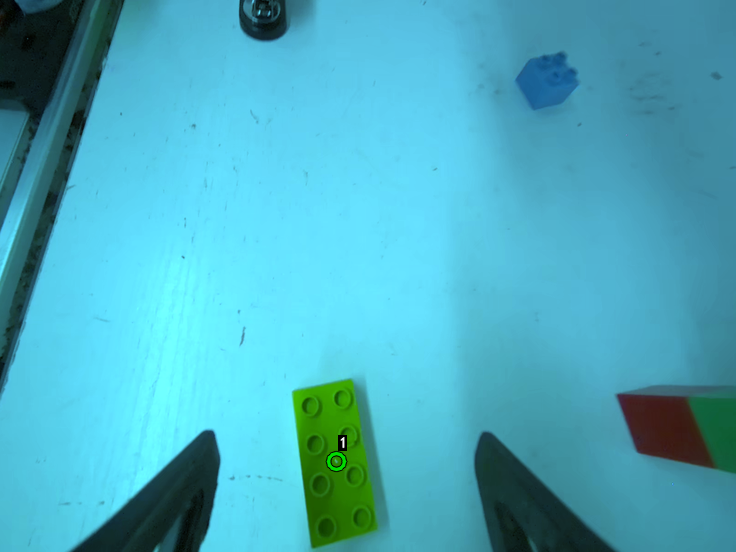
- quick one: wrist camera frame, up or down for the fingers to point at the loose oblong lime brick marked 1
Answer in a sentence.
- That's a move down.
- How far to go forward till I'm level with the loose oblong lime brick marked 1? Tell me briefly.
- Estimated 0.038m.
